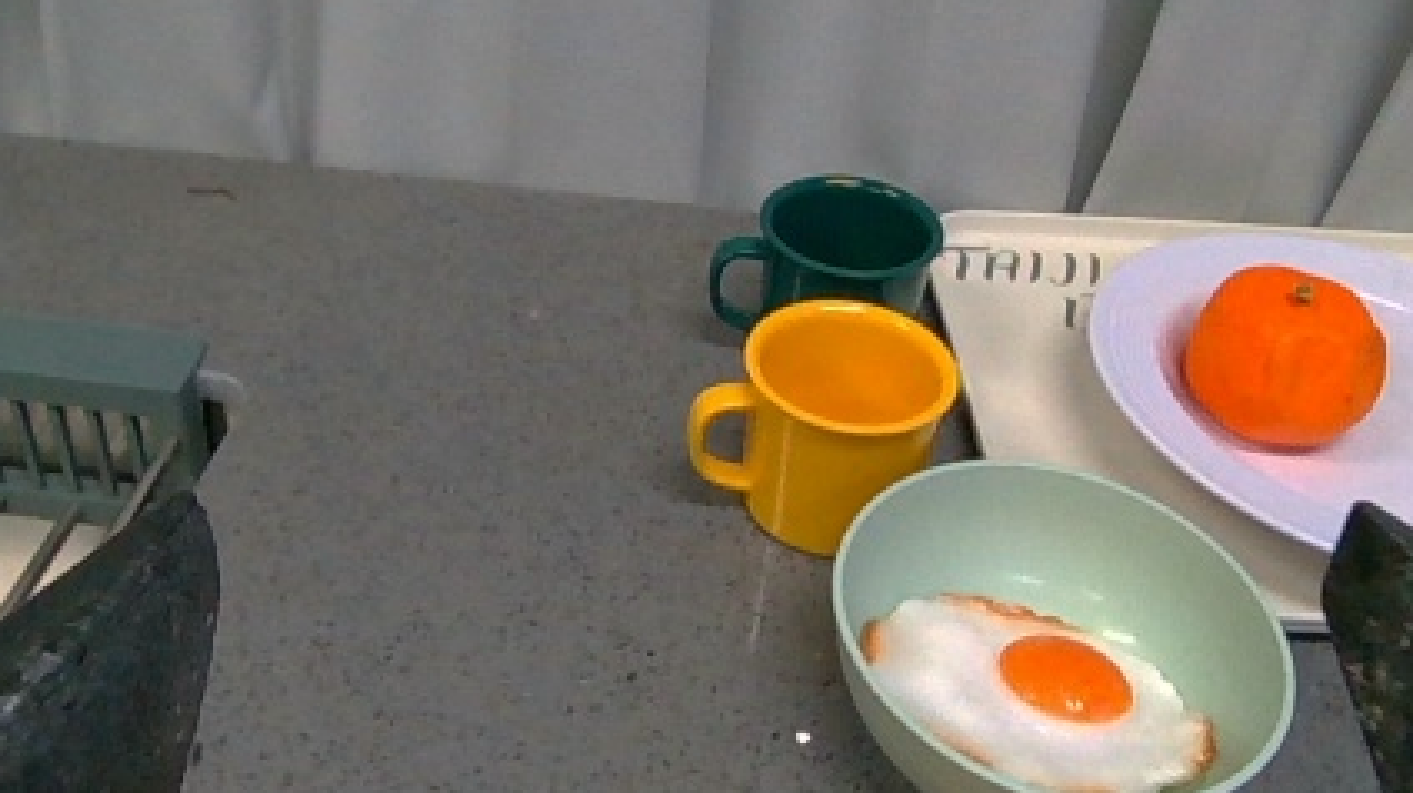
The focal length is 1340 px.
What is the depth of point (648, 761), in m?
0.41
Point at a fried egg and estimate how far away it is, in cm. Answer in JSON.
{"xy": [1028, 694], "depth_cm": 40.6}
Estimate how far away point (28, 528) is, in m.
0.57
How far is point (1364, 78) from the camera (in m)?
0.64
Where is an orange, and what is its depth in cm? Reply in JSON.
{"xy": [1288, 354], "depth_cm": 51.9}
